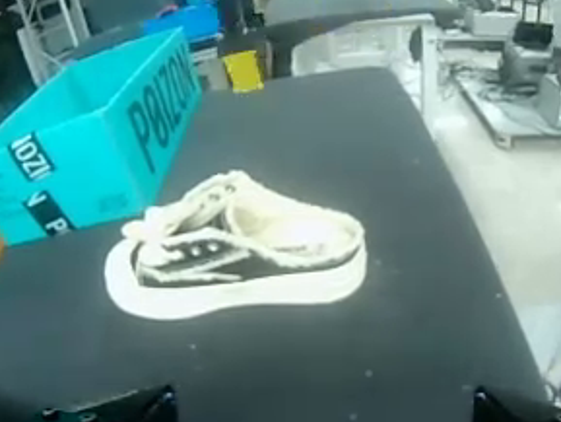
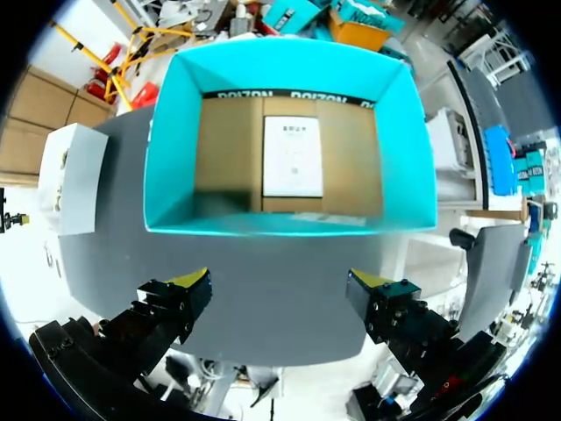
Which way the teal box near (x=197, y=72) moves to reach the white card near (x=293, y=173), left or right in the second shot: right.
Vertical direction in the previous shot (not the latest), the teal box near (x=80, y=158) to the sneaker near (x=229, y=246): down.
